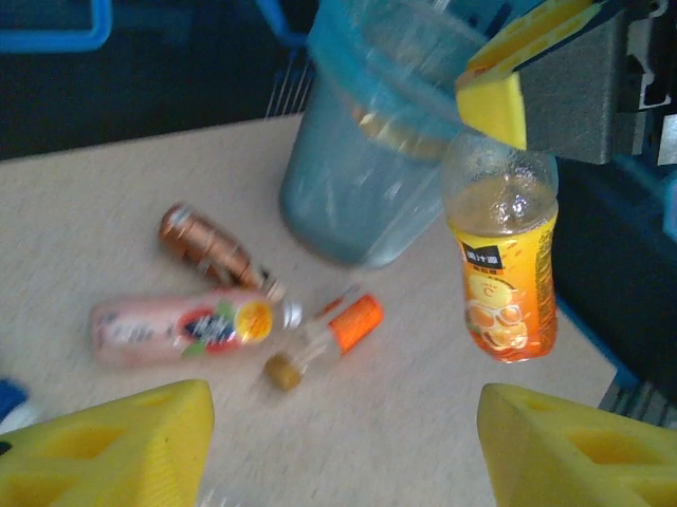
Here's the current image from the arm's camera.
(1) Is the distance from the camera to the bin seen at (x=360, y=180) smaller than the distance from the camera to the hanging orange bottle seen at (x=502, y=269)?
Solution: No
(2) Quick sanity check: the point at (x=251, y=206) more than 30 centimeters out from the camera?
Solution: Yes
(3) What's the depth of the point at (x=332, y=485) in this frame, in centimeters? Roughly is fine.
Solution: About 42 centimeters.
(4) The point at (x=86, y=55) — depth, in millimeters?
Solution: Depth: 459 millimeters.
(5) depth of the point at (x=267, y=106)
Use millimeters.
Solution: 709 millimeters.
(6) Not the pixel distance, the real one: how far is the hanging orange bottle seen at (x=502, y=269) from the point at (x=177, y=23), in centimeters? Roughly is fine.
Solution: Around 48 centimeters, point to point.
